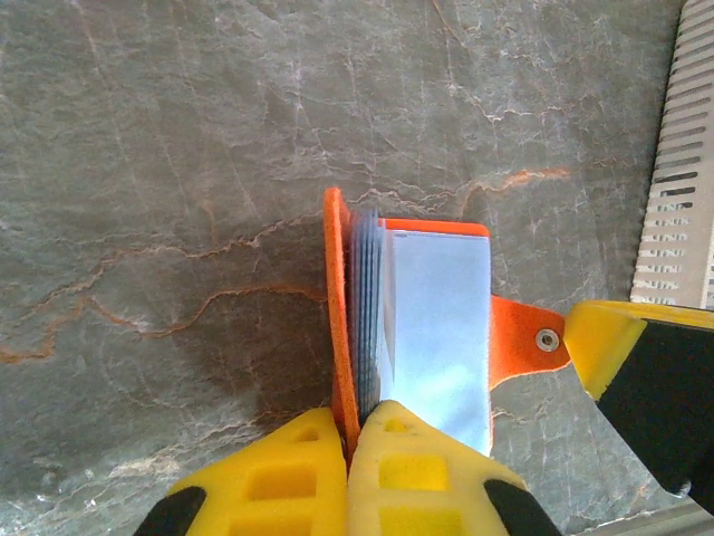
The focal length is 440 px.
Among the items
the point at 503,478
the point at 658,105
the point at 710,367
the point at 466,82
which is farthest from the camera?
the point at 658,105

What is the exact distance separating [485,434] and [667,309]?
0.085m

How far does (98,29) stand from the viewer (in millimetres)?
113

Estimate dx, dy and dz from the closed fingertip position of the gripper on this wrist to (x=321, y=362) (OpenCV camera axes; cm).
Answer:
(-1.1, -0.3, 5.7)

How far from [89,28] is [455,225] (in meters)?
0.133

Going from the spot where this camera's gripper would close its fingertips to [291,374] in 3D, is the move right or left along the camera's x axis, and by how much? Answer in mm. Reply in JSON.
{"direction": "left", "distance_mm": 21}

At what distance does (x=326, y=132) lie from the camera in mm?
150

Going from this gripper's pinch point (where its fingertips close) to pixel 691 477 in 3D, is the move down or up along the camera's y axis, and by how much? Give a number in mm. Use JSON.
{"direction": "down", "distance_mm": 31}

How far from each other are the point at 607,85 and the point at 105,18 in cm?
25.4

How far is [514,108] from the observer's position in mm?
204

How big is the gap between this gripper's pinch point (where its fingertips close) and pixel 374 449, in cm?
2.3

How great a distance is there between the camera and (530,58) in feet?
0.691

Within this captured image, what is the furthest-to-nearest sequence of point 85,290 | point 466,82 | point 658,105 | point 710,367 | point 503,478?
point 658,105 → point 466,82 → point 710,367 → point 85,290 → point 503,478

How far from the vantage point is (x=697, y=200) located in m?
0.246

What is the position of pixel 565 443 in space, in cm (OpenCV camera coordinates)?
(11.4, 9.3, 23.2)

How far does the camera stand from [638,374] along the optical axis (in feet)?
0.478

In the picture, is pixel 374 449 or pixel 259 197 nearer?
pixel 374 449

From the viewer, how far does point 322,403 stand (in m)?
0.151

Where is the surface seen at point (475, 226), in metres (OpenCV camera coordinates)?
(0.051, -0.018, 0.181)

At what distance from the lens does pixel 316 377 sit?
15.0 cm

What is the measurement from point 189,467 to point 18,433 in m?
0.044

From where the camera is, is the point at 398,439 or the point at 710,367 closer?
the point at 398,439

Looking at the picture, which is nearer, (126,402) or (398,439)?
(398,439)

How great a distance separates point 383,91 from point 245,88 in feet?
0.176

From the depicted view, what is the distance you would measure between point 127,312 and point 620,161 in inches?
10.76

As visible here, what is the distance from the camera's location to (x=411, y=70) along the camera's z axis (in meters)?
0.170

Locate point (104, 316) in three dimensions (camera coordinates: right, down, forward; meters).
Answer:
(-0.065, 0.012, 0.115)
